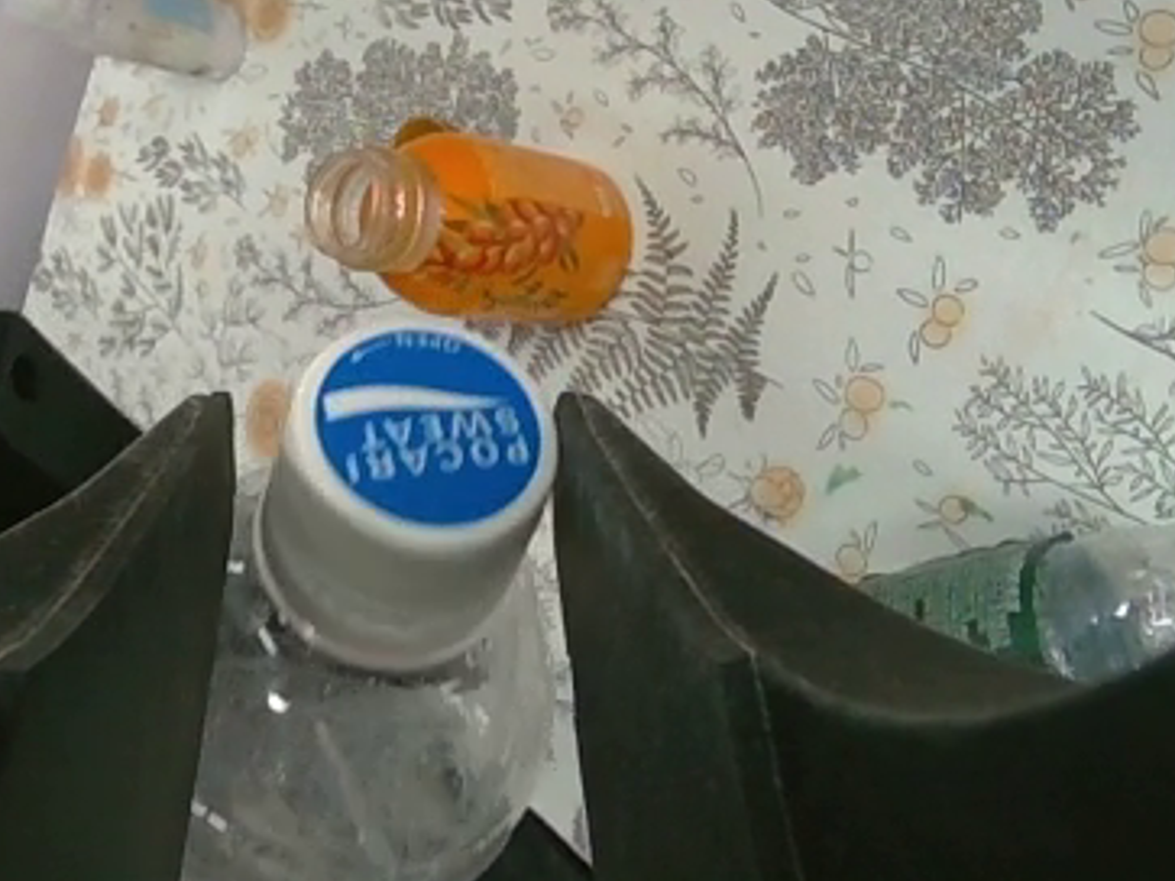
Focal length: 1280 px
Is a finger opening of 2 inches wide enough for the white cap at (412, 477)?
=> yes
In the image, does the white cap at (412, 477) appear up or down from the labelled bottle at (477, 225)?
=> down
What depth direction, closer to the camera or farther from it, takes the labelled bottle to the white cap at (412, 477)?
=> closer
